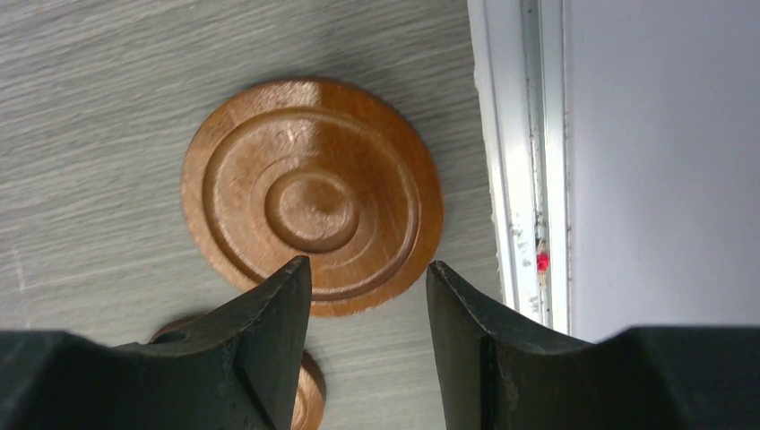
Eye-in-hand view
The sideways correction needed to align the end effector with the round brown wooden coaster at column 309, row 176 is 24 millimetres to the left.
Along where the gripper points, the separation between its tips and the round brown wooden coaster at column 309, row 176 is 34 millimetres.
